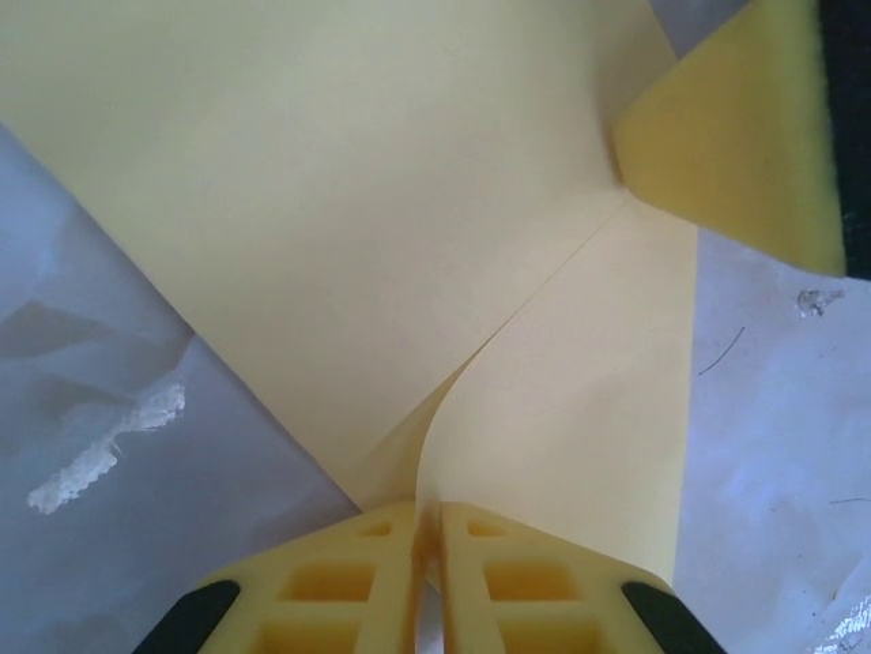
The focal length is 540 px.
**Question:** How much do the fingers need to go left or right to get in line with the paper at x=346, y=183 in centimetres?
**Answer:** 1.4 cm to the left

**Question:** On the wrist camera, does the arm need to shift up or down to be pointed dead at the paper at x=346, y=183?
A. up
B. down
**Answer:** A

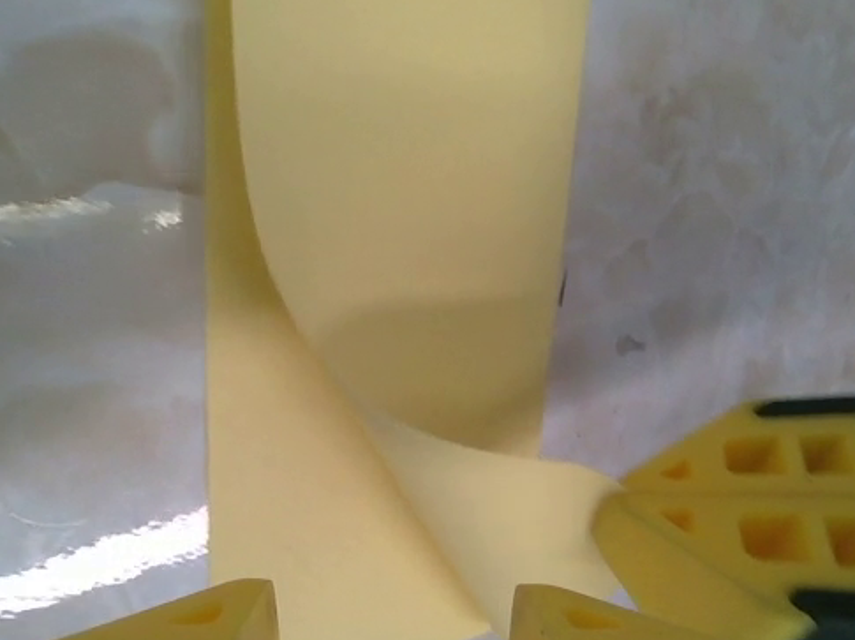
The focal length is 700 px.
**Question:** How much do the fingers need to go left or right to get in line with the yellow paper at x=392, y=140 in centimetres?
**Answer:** 0.1 cm to the left

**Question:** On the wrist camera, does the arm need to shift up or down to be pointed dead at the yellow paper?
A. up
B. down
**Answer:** A

